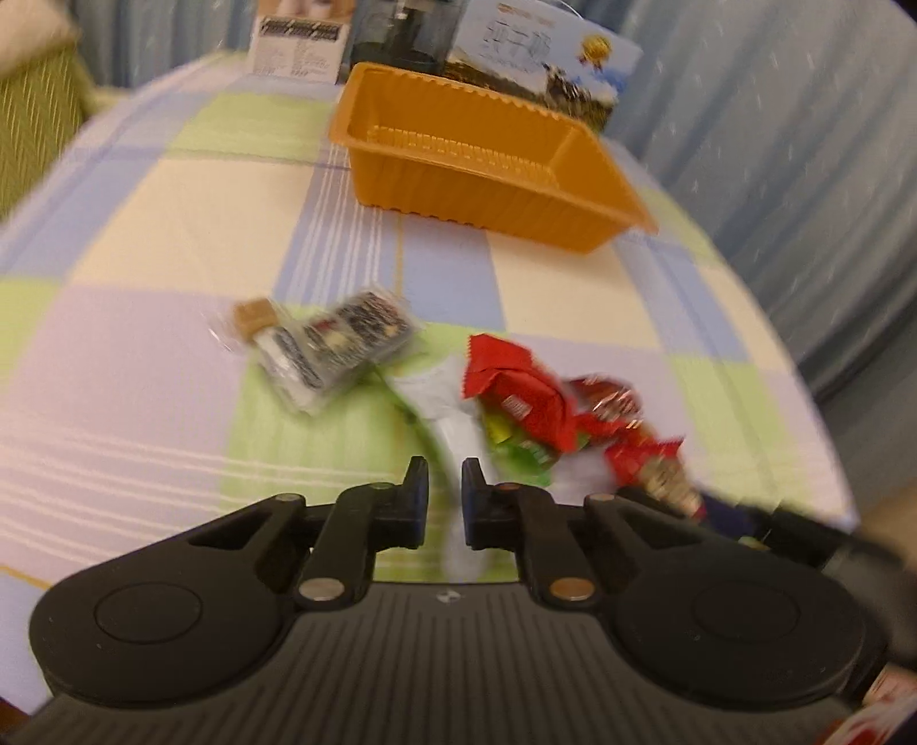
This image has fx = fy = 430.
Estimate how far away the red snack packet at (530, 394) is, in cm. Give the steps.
Physical size ≈ 6.3 cm
Edge pixels: (468, 356), (575, 421)
Size in the image = √((575 − 468)² + (421 − 356)²) = 125 px
Depth = focal length × physical size / size in the image = 430 × 6.3 / 125 = 21.7 cm
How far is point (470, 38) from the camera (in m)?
0.47
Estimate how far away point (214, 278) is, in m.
0.23
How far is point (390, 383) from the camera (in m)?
0.20
